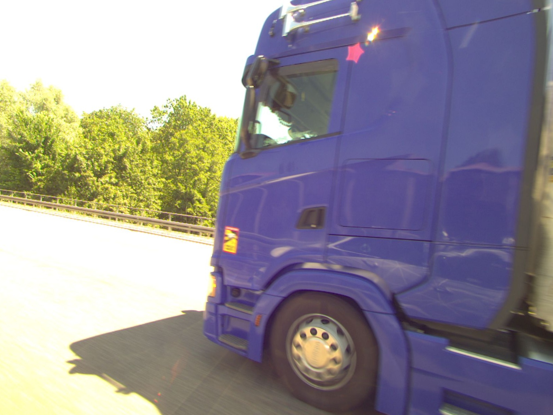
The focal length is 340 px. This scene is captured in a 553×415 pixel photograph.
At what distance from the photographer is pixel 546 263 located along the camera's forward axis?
7.28 ft

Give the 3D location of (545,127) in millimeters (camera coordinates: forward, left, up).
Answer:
(2262, -1696, 480)

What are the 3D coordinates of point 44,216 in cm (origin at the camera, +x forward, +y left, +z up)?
(2191, 1543, -58)

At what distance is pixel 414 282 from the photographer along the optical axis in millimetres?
2514

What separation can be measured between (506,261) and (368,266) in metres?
0.88

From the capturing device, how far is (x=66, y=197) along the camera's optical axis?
28079mm

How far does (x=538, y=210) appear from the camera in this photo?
224 cm

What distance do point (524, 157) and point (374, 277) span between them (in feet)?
4.06

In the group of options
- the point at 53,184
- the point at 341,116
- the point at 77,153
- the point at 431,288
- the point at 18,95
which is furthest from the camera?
the point at 18,95

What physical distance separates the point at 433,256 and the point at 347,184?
82cm

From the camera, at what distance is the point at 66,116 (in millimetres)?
39303

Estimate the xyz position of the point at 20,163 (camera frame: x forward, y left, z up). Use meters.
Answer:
(33.37, 25.95, 4.29)

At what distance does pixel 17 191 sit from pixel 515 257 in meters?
40.2

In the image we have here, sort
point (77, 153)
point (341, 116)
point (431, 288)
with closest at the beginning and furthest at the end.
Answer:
1. point (431, 288)
2. point (341, 116)
3. point (77, 153)

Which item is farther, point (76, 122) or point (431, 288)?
point (76, 122)

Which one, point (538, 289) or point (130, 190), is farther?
point (130, 190)

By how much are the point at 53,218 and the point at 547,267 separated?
977 inches

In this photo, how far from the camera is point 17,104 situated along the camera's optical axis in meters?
37.4

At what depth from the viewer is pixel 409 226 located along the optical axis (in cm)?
261

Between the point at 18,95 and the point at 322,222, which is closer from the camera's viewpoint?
the point at 322,222

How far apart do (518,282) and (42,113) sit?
152 feet

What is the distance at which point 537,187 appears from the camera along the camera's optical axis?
89.2 inches

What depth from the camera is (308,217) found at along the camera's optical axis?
300cm
